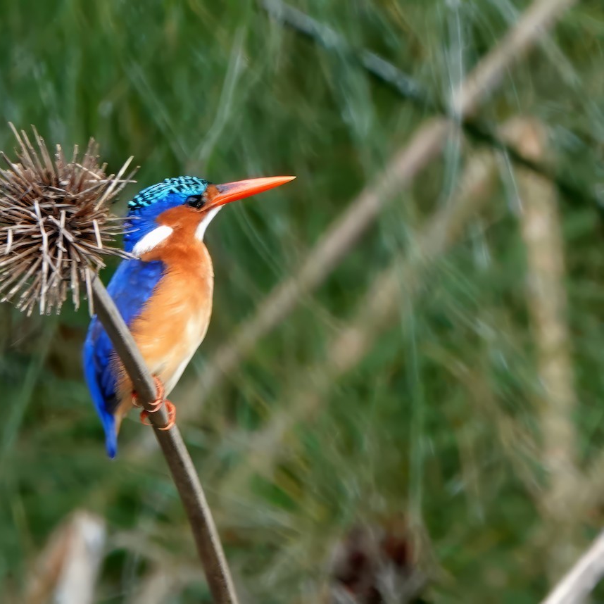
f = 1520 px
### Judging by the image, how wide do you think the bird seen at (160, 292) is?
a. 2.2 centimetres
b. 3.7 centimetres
b

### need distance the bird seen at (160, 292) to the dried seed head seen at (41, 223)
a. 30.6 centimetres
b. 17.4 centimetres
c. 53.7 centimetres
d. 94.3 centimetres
b

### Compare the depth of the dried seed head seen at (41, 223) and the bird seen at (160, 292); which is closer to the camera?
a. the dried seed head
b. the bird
a

